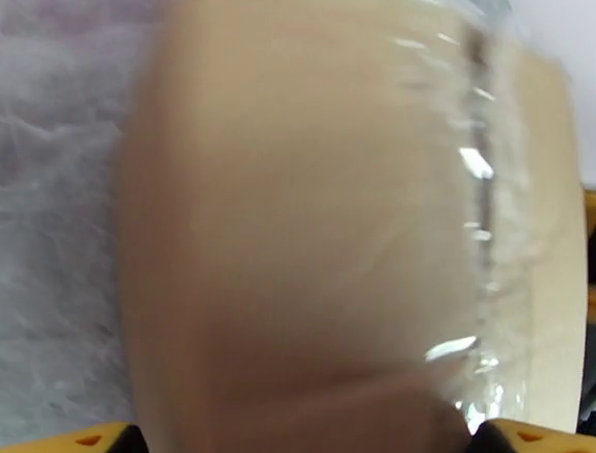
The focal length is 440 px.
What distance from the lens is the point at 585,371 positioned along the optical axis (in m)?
0.136

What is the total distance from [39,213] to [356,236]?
0.173 m

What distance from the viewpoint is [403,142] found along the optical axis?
3.65 inches

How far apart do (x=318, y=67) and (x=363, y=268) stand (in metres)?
0.042

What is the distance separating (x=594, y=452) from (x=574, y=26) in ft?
2.174

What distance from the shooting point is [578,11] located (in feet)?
1.585

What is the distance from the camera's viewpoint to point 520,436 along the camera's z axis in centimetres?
7.5

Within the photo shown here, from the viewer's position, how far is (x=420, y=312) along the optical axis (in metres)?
0.091

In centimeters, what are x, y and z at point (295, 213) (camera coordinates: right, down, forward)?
(-0.1, -0.2, 8.1)

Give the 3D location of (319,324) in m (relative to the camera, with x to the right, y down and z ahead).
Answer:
(0.004, 0.018, 0.081)

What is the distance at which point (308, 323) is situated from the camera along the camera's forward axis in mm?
81

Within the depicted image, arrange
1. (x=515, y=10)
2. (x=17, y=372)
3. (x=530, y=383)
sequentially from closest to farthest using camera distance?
1. (x=530, y=383)
2. (x=17, y=372)
3. (x=515, y=10)

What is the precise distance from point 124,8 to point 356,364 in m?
0.233

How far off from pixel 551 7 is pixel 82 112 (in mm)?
647

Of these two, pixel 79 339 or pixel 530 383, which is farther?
pixel 79 339

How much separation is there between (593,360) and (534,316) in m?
0.058

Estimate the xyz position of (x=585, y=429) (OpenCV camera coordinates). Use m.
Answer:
(0.340, 0.242, 0.387)

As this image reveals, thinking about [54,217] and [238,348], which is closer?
[238,348]

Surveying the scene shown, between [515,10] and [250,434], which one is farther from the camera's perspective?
[515,10]

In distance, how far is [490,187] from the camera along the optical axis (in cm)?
10.4

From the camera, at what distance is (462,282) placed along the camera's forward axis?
9.7 cm

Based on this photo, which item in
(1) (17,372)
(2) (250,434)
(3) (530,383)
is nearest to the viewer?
(2) (250,434)

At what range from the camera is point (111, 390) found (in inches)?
7.88
